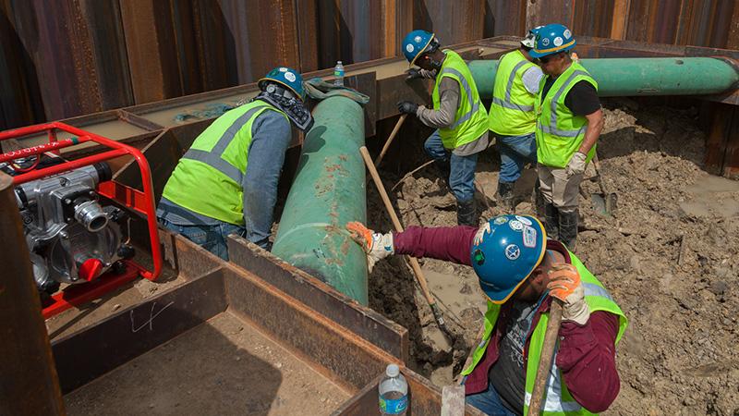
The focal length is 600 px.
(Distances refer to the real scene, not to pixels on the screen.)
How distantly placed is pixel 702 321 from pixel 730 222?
2176 millimetres

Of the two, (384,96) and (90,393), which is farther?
(384,96)

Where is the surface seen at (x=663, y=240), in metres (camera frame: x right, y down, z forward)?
(3.38, 0.38, 6.85)

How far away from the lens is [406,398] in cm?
236

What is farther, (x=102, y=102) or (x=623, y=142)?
(x=623, y=142)

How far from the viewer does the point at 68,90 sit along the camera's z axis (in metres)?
5.18

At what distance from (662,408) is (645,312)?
1.22 m

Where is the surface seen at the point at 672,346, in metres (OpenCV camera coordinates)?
(2.62, 1.20, 5.17)

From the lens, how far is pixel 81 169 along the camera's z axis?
3373mm

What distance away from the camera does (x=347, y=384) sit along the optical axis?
8.89 feet

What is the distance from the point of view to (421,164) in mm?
8367

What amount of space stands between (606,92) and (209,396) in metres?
6.58

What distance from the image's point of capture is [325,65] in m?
7.57

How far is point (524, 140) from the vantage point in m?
7.01

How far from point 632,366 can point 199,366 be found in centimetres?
369

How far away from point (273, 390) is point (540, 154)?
4.45m

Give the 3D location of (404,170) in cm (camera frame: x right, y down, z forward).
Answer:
(48, -52, 828)

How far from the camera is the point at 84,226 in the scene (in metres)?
3.18

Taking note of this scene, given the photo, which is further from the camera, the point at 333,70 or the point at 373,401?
the point at 333,70

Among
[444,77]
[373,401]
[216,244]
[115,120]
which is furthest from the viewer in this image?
[444,77]

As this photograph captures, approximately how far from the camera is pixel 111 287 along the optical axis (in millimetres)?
3451

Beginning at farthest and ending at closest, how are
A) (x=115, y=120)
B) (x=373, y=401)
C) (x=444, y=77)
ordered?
(x=444, y=77) → (x=115, y=120) → (x=373, y=401)

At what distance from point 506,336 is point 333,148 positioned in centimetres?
209
